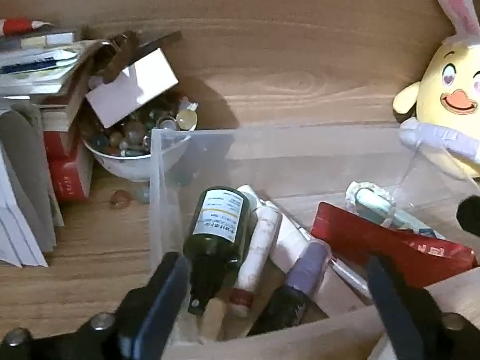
Input: Looking from the camera, where would a wedge on the dark bottle @ 216,243 stop it from drifting sideways into the red packet @ 425,260, left or right?
A: left
B: right
Output: B
Input: Which is horizontally closer to the left edge of the image, the dark bottle @ 216,243 or the red packet @ 425,260?
A: the dark bottle
B: the red packet
Output: A
